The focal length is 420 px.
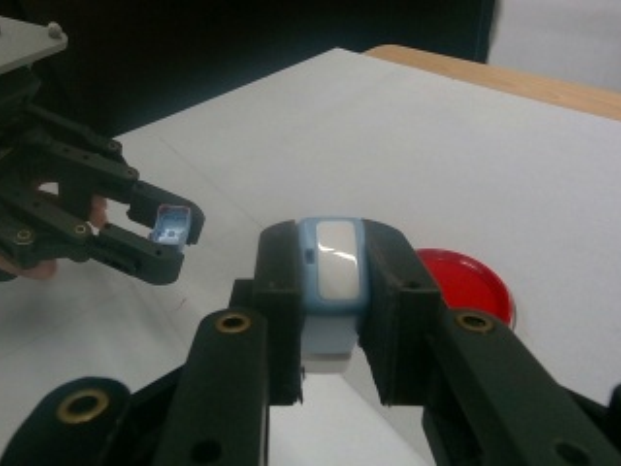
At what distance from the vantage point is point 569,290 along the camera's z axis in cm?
24.4

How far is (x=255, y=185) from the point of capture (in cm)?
36.4

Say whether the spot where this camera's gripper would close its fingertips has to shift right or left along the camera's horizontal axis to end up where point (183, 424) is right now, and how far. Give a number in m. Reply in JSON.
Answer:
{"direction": "left", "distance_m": 0.018}

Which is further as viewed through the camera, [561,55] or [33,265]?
[561,55]

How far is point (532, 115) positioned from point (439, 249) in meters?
0.219

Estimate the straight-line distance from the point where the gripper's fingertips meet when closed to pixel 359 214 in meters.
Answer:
0.209

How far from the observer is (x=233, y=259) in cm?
29.7

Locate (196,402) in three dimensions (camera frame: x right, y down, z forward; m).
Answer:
(-0.014, 0.021, 0.052)

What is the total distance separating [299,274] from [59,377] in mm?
228

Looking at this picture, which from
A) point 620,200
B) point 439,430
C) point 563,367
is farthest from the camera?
point 620,200

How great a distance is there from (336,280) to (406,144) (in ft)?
1.047

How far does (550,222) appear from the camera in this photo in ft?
0.941

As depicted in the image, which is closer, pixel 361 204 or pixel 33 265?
pixel 33 265

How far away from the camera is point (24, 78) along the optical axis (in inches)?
6.90

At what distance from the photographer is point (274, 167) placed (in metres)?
0.381

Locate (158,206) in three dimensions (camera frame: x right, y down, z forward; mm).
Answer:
(-82, -14, 224)

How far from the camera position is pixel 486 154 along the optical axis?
0.357 meters

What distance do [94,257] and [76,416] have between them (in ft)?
0.507

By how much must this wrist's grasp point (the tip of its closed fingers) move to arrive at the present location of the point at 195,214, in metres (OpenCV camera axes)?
(-0.063, -0.016, 0.103)

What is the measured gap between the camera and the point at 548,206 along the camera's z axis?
0.299 m

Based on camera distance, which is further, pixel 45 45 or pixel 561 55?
pixel 561 55

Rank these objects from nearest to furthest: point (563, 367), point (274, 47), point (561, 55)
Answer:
point (563, 367)
point (274, 47)
point (561, 55)

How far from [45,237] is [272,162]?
234 mm

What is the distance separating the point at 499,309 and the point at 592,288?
0.212 ft

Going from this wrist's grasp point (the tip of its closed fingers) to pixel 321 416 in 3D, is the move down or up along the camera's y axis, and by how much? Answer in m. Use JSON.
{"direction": "down", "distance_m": 0.083}

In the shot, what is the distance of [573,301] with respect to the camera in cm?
23.8

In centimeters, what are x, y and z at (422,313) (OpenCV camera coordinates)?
(1.9, 1.4, 7.5)
